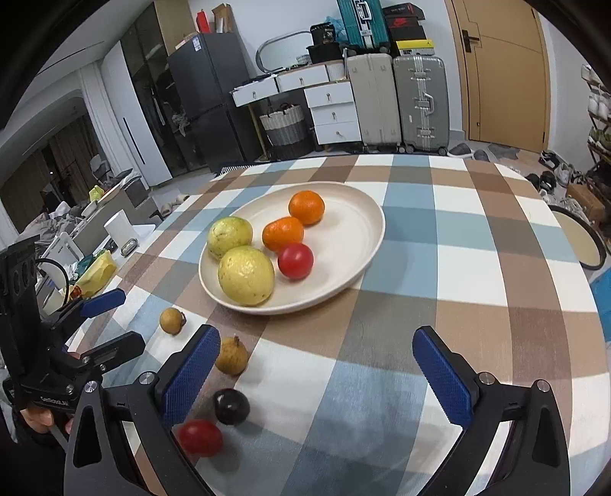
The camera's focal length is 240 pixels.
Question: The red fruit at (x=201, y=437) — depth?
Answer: ~11 centimeters

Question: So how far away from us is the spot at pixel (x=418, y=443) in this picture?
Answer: ~10 centimeters

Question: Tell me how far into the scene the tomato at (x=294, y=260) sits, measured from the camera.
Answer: ~21 centimeters

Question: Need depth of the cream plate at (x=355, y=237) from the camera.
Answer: ~25 centimeters

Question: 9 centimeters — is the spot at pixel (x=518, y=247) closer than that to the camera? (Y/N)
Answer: N

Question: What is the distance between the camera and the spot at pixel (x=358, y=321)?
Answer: ~18 centimeters

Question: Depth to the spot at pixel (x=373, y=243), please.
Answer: ~22 centimeters

